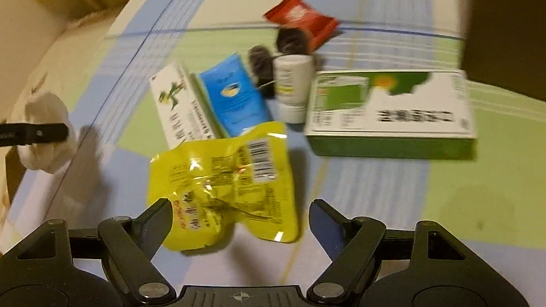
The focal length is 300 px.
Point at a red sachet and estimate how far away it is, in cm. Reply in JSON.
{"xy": [293, 13], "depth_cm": 26.8}
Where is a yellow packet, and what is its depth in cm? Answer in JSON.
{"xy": [216, 183], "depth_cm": 19.9}
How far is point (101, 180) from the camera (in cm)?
29.3
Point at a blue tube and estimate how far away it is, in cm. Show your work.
Location: (238, 104)
Opposite edges: (212, 108), (253, 85)
Span in the image = √((253 - 212)² + (108 - 85)²) = 47 px
Actual span ≈ 4.2 cm
Depth = focal length · actual span / span in the image = 300 · 4.2 / 47 = 26.8 cm
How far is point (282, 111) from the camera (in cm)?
22.4
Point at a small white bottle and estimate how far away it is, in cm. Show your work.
Location: (293, 70)
Opposite edges: (275, 89), (309, 89)
Span in the image = 309 - 275 = 34 px
Actual span ≈ 2.5 cm
Depth = focal length · actual span / span in the image = 300 · 2.5 / 34 = 22.1 cm
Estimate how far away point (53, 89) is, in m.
1.10
